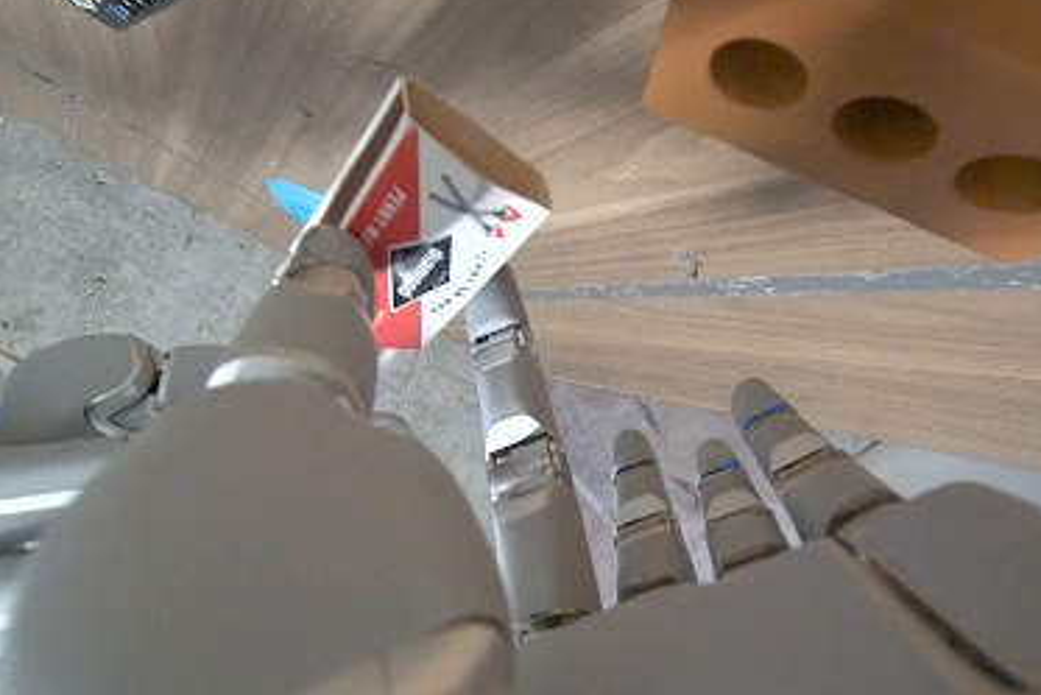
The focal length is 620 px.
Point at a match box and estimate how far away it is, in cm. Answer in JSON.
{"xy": [425, 210], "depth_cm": 12.1}
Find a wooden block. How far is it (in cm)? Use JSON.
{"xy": [980, 57], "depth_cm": 10.4}
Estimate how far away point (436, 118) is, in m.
0.112
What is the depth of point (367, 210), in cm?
11.8
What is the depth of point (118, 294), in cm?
71.8
